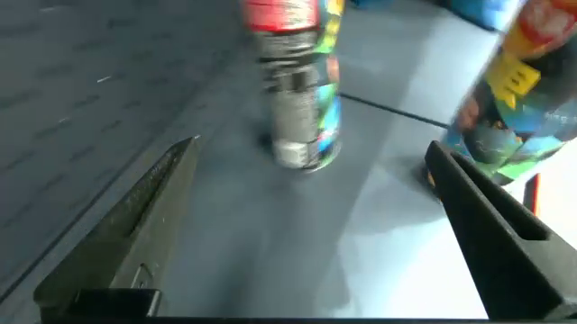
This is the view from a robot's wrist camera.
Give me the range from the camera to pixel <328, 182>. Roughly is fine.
26cm

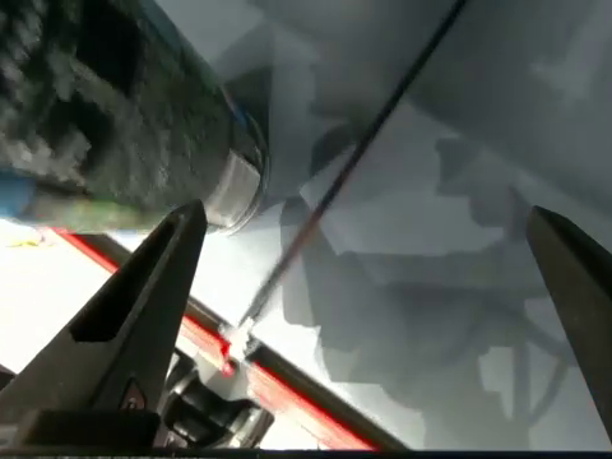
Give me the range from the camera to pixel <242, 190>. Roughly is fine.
16cm

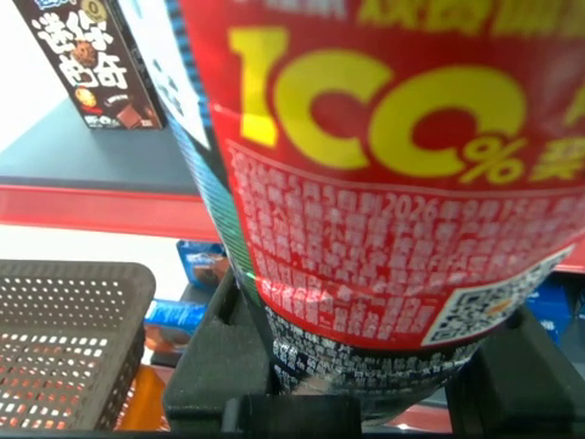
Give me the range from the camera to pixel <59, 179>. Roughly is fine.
37cm

